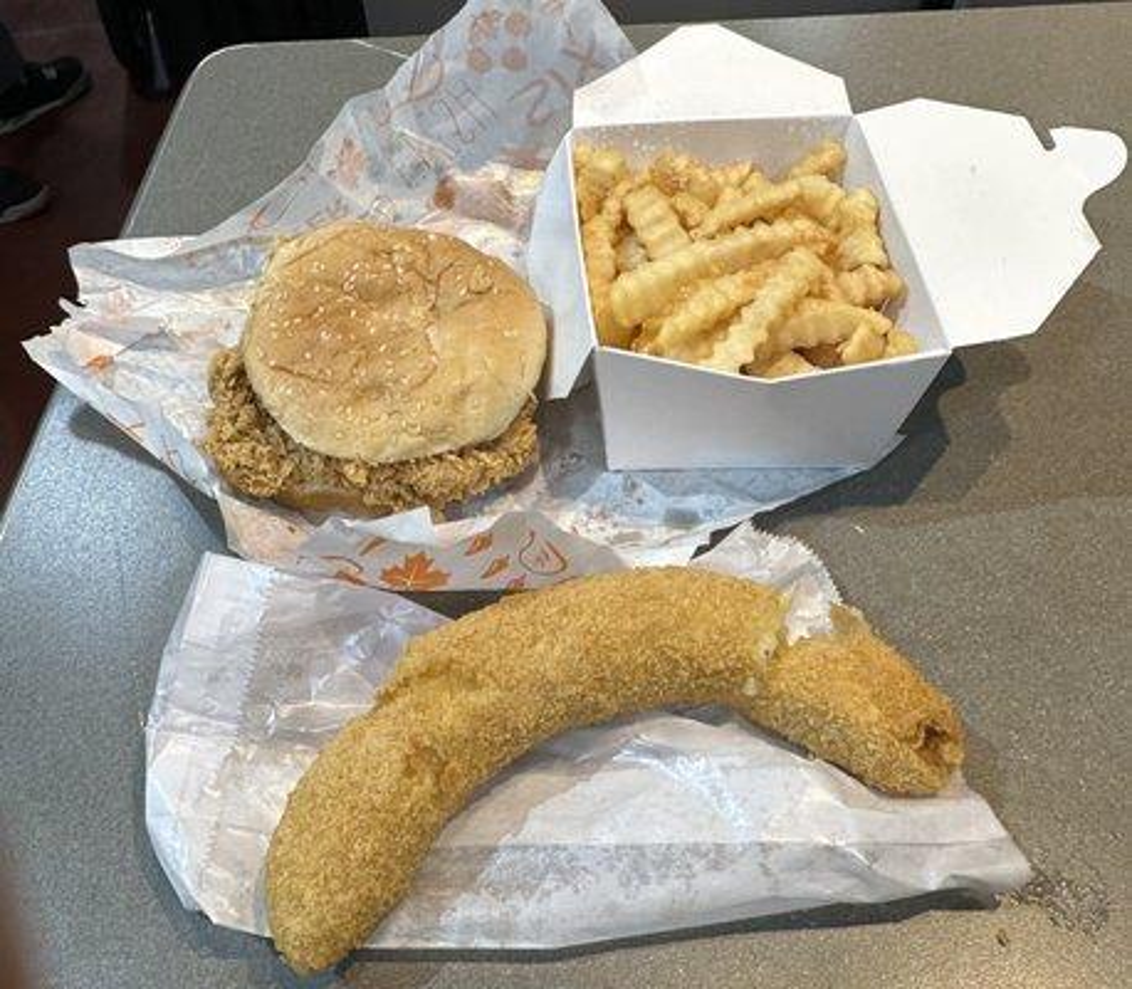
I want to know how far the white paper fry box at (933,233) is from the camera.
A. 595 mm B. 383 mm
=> A
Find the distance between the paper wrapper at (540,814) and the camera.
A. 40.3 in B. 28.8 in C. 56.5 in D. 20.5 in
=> D
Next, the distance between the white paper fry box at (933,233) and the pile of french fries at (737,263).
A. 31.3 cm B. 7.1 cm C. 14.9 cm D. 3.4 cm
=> B
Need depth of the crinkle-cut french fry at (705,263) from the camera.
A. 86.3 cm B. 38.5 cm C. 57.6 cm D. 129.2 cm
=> C
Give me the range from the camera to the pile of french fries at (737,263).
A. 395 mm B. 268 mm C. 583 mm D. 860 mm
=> C
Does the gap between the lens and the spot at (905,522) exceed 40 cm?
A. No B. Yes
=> B
